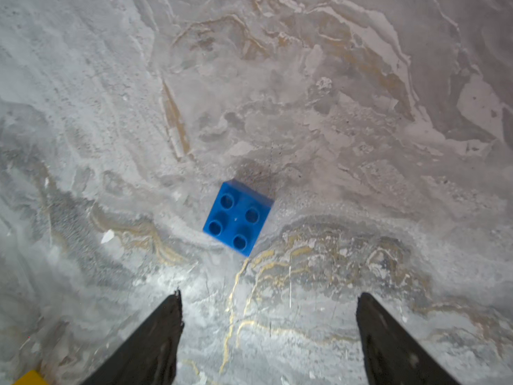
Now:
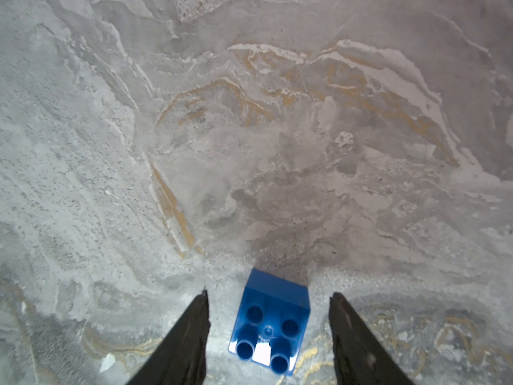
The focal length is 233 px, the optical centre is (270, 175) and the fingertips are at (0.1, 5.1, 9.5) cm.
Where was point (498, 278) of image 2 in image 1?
[428, 218]
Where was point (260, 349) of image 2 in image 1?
[226, 231]
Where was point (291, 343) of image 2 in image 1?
[251, 227]
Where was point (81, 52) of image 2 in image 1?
out of view
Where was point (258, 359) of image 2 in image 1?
[224, 237]
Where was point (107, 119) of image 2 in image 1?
[132, 36]
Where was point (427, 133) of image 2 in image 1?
[393, 88]
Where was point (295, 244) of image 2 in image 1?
[270, 165]
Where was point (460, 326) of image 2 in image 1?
[389, 251]
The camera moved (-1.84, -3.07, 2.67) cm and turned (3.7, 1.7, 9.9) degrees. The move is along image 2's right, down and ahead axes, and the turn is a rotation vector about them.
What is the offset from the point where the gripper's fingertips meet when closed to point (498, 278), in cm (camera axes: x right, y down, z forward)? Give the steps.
Match in image 1: (428, 218)
Lens distortion: small
Corrected for the turn = (428, 218) rotated by (-3.7, -1.7, -9.9) degrees = (426, 206)
Parallax in x = 426 − 498 = -72 px
Pixels from centre = 426 − 270 = 156 px
Depth = (focal length × move right − pixels from centre × move ahead) / parallax = (233 × (-1.84) − 156 × 2.67) / (-72) = (-428.72 − 416.52) / (-72) = -845.24 / (-72) = 11.7 cm
Right of the camera ≈ 11.5 cm
Down from the camera ≈ 4.9 cm
Offset = (right, down, depth) − fingertips = (11.5, 4.9, 11.7) − (0.1, 5.1, 9.5) = (11.4, -0.2, 2.2) cm
Between the fingers? no
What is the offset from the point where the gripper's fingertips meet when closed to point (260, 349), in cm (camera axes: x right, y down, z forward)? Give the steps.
Match in image 1: (226, 231)
Lens distortion: small
Corrected for the turn = (226, 231) rotated by (-3.7, -1.7, -9.9) degrees = (230, 255)
Parallax in y = 255 − 349 = -94 px
Pixels from centre = 255 − 175 = 80 px
Depth = (focal length × move down − pixels from centre × move ahead) / parallax = (233 × (-3.07) − 80 × 2.67) / (-94) = (-715.31 − 213.6) / (-94) = -928.91 / (-94) = 9.9 cm
Right of the camera ≈ -0.4 cm
Down from the camera ≈ 6.9 cm
Offset = (right, down, depth) − fingertips = (-0.4, 6.9, 9.9) − (0.1, 5.1, 9.5) = (-0.5, 1.8, 0.4) cm
Between the fingers? maybe
